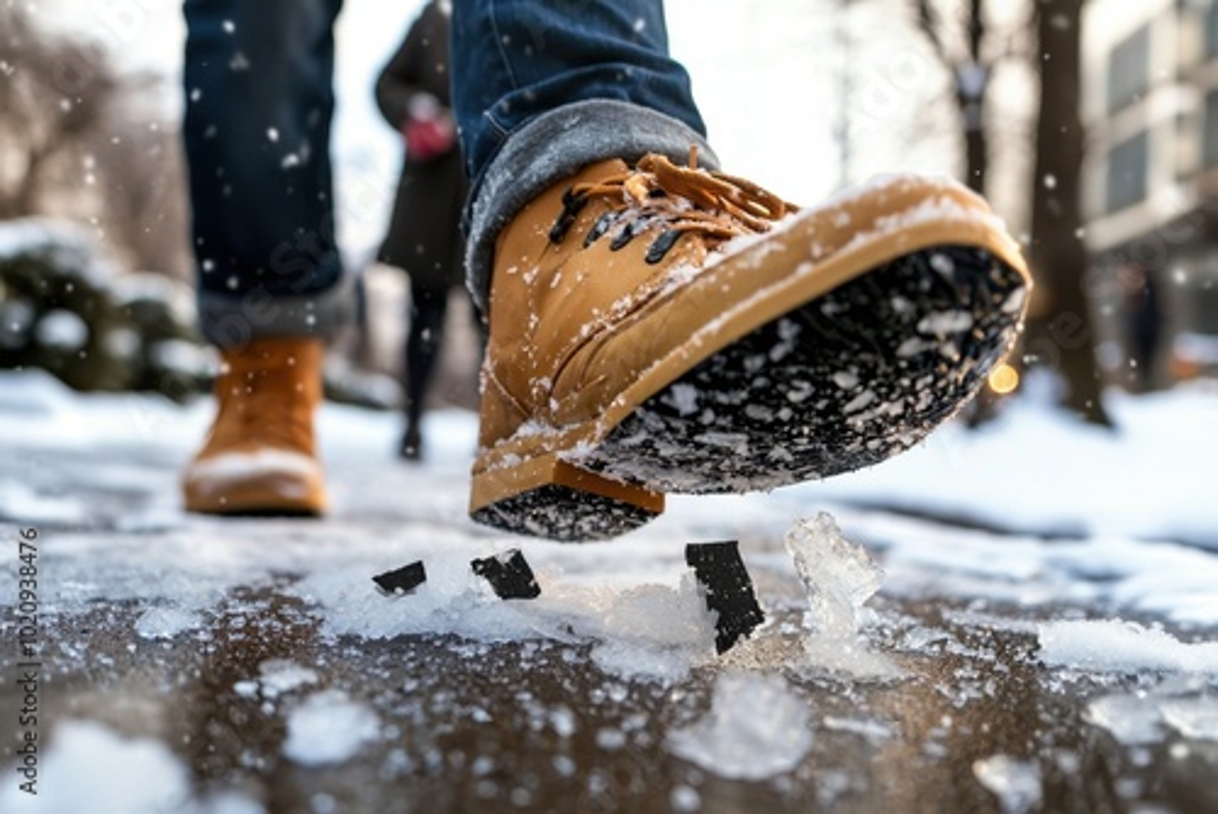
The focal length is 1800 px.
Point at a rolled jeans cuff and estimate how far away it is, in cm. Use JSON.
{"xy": [561, 162], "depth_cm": 97.2}
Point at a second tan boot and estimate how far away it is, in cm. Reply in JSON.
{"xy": [724, 337], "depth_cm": 77.4}
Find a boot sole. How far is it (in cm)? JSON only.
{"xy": [778, 386], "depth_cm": 78.1}
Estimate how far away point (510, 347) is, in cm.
98.1
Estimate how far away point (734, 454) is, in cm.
82.4
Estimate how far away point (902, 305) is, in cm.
74.8
